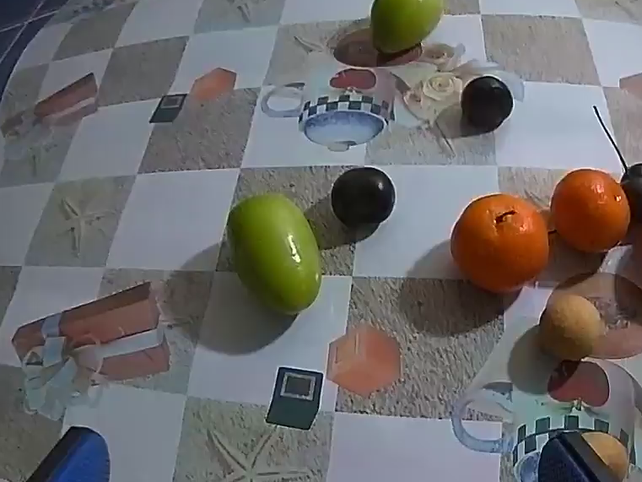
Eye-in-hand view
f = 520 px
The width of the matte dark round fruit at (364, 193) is 29 mm.
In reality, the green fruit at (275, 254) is 36 mm wide.
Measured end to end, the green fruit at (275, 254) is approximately 53 mm.
